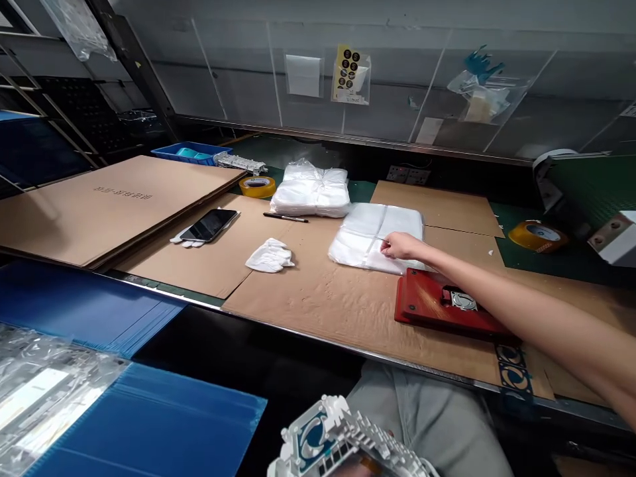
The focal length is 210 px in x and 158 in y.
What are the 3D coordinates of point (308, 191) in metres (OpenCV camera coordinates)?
(-0.026, -0.180, 0.621)

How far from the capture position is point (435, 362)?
323 mm

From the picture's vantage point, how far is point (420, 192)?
73.8cm

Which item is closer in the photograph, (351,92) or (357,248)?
(357,248)

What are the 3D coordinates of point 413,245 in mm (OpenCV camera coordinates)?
(170, 18, 363)

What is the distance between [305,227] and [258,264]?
18.7 cm

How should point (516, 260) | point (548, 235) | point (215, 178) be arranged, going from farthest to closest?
point (215, 178) → point (548, 235) → point (516, 260)

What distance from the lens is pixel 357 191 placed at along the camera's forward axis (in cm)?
73.9

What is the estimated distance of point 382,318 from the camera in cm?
38.0

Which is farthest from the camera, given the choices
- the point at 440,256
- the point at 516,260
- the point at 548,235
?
the point at 548,235

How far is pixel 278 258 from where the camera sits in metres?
0.474

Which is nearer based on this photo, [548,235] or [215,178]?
[548,235]

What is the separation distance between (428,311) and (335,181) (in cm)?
56.1

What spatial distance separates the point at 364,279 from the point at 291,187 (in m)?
0.409

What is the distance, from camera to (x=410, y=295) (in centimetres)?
34.9

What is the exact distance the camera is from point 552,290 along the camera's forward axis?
426mm

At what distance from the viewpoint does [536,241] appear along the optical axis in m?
0.515

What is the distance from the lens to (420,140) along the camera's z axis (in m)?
0.617

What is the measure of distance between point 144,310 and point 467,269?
58.7 cm

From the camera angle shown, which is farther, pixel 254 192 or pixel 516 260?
pixel 254 192

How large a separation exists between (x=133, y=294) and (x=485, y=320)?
670mm

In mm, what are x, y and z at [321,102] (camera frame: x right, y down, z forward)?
(10, -530, 623)

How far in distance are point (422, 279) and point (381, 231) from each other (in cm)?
21.8
